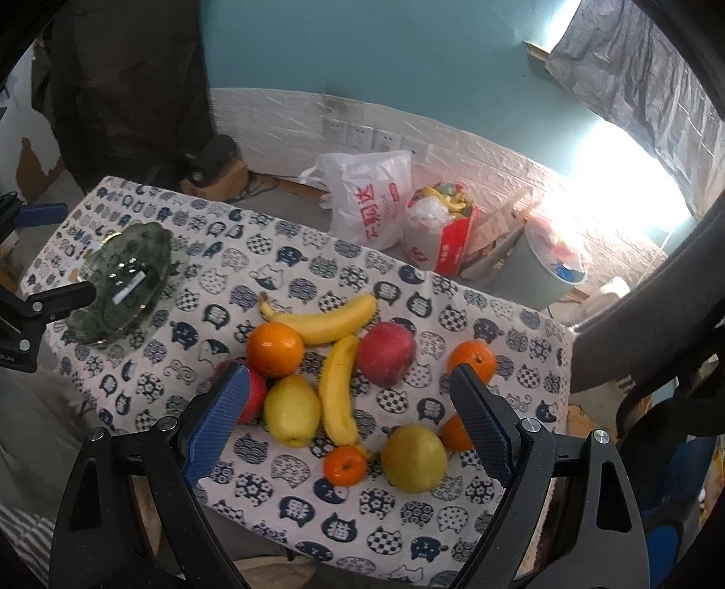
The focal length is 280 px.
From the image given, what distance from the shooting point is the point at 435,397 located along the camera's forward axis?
33.1 centimetres

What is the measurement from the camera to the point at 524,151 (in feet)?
1.957

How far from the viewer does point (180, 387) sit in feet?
0.955

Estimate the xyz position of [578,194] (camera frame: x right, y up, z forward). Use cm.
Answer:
(69.2, 30.2, 59.6)

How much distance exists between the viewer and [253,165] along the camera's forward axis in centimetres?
102.5

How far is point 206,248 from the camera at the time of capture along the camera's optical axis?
0.407m

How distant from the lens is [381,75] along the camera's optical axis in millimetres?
594

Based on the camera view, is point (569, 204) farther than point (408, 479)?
Yes

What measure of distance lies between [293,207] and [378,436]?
2.932 feet

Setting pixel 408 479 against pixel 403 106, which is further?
pixel 403 106

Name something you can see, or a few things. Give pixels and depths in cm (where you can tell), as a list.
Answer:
- tablecloth (398, 520): 23.5 cm
- fruit (335, 389): 29.9 cm
- glass plate (123, 290)

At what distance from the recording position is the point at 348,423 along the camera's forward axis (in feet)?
0.933

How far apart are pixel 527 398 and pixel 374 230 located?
2.114 feet

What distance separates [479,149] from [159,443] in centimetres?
86.7

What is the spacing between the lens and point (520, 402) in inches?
12.53

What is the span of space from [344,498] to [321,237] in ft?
1.171

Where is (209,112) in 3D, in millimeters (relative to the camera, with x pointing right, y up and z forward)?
(-563, 724, 836)

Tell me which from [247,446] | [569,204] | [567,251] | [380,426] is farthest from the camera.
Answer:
[569,204]
